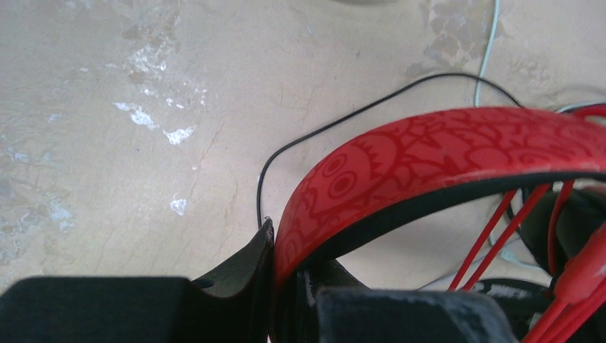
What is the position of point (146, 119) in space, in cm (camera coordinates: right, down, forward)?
(-15.1, -5.1, 28.6)

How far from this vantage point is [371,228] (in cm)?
8.0

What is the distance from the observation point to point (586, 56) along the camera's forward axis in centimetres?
33.9

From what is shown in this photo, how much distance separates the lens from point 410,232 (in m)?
0.350

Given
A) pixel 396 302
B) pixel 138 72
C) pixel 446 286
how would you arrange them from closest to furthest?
pixel 396 302
pixel 138 72
pixel 446 286

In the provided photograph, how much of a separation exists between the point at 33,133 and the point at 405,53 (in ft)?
1.180

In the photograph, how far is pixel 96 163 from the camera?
0.287 meters

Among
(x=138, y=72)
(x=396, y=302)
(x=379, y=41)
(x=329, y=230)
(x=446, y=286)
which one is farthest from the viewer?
(x=446, y=286)

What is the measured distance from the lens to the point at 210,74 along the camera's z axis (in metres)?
0.286

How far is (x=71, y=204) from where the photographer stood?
0.292 m

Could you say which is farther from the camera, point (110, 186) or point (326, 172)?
point (110, 186)

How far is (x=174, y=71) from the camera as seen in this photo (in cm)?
28.1

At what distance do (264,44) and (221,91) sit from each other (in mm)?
60

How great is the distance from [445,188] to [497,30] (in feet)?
1.102

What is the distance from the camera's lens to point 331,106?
309 millimetres

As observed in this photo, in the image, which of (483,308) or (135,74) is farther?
(135,74)

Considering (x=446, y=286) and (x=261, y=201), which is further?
(x=446, y=286)

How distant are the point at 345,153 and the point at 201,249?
27.2 cm

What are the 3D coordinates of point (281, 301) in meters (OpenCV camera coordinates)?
(-0.008, 0.039, 0.095)

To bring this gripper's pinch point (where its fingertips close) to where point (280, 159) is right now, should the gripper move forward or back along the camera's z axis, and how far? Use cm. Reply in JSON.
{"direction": "forward", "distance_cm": 16.3}

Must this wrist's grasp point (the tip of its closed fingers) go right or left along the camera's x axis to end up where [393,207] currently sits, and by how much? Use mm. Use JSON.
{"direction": "right", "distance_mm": 28}

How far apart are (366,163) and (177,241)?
0.285 m

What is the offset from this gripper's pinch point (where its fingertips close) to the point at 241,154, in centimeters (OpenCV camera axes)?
(-5.7, -4.5, 15.7)

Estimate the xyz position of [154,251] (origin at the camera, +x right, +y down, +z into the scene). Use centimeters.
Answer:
(-15.7, 7.9, 31.3)

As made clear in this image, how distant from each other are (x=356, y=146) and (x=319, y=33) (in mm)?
240

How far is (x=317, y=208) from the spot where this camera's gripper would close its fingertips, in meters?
0.067

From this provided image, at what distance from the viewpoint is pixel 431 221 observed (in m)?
0.351
